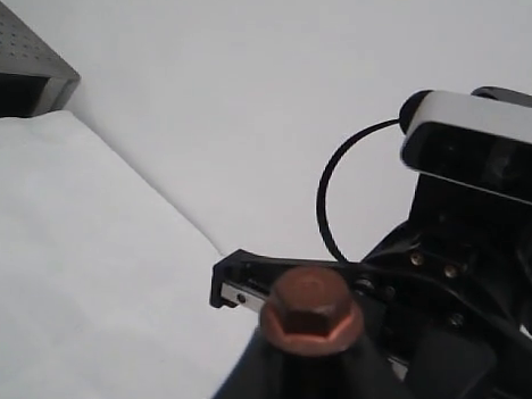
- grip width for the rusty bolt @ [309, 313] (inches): 0.7
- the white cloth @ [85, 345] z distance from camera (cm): 52.8
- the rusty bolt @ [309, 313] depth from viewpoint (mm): 95
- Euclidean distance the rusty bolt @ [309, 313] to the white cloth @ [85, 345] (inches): 19.3
